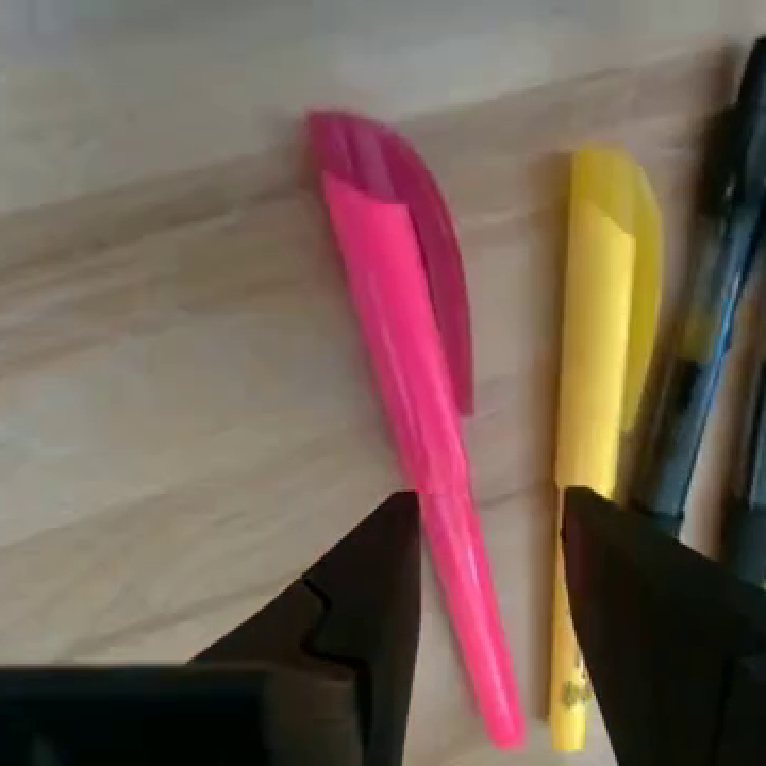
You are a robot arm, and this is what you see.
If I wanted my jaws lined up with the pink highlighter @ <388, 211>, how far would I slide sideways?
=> 0.5 inches left
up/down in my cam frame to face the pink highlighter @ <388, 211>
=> up
